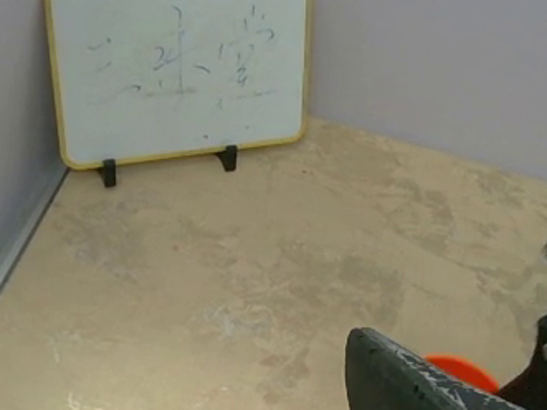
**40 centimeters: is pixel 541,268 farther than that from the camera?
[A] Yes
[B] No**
[A] Yes

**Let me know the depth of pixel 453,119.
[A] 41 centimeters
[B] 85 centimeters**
[B] 85 centimeters

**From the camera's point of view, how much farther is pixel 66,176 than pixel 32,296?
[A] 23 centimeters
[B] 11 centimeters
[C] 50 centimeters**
[B] 11 centimeters

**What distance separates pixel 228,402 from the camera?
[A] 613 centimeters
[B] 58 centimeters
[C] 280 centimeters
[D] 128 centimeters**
[B] 58 centimeters

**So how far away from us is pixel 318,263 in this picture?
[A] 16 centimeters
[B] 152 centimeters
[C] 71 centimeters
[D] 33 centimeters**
[C] 71 centimeters

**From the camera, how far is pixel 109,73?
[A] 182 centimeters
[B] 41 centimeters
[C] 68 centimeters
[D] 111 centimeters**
[C] 68 centimeters

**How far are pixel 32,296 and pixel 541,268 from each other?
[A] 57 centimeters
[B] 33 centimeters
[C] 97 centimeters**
[A] 57 centimeters

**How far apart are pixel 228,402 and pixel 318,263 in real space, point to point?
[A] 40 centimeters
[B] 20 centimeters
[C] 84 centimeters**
[B] 20 centimeters

